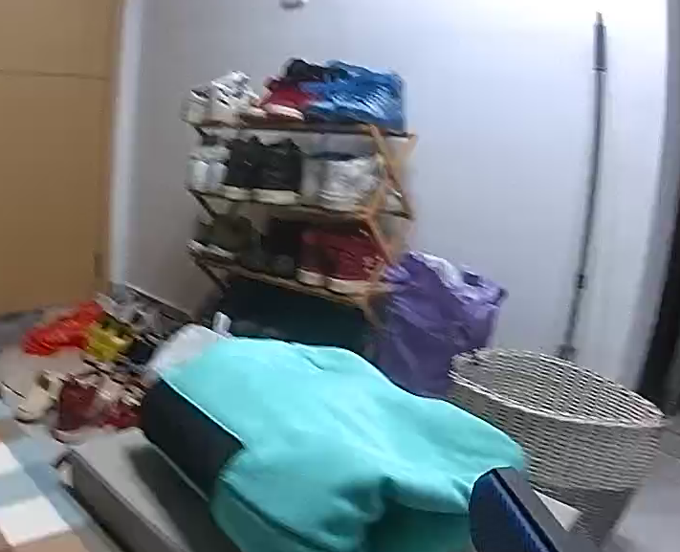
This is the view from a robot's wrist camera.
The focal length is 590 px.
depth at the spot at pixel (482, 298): 1.1 m
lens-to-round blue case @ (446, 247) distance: no round blue case visible
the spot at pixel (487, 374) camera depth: 1.1 m
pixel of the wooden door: (27, 76)
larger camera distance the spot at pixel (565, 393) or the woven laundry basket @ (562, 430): the spot at pixel (565, 393)
